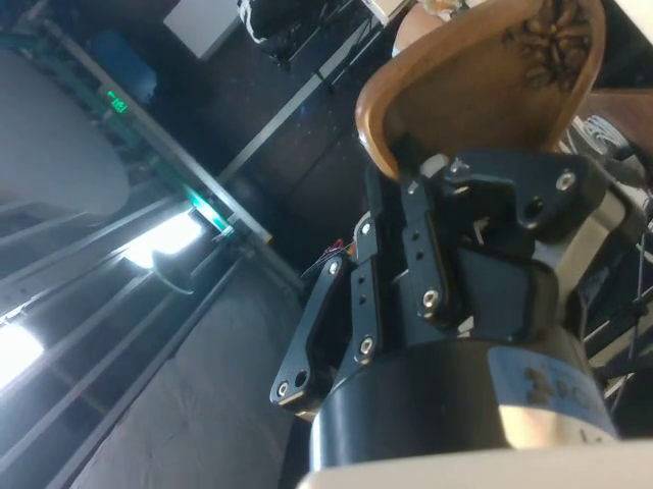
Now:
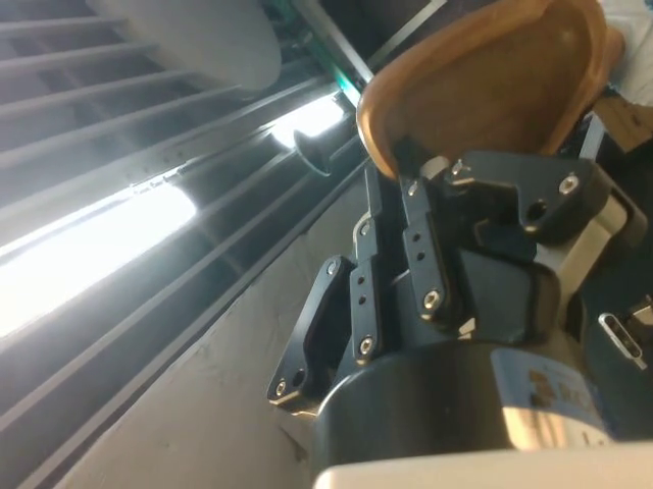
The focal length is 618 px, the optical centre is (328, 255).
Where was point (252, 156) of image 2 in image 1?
[105, 283]
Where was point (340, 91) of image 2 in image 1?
[193, 208]
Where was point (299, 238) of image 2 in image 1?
[167, 363]
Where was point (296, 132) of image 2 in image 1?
[154, 252]
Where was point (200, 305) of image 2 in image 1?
[59, 457]
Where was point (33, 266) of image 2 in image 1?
out of view
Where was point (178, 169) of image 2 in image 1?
[22, 307]
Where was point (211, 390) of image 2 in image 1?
out of view
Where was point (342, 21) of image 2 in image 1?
[187, 143]
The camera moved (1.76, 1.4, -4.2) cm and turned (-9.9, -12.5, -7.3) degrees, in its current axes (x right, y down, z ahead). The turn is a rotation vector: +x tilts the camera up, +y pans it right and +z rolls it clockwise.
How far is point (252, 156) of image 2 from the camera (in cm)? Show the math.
Same point in image 1: (105, 283)
Lens distortion: small
Without the rotation = (105, 283) rotated by (9.9, 12.5, 7.3) degrees = (252, 158)
Parallax in y = 158 − 156 = 2 px, too small to triangulate
Depth ≈ 316.0 cm
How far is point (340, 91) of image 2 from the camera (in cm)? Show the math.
Same point in image 1: (193, 208)
Lens distortion: small
Without the rotation = (193, 208) rotated by (9.9, 12.5, 7.3) degrees = (342, 92)
Parallax in x = 342 − 340 = 2 px, too small to triangulate
Depth ≈ 401.1 cm
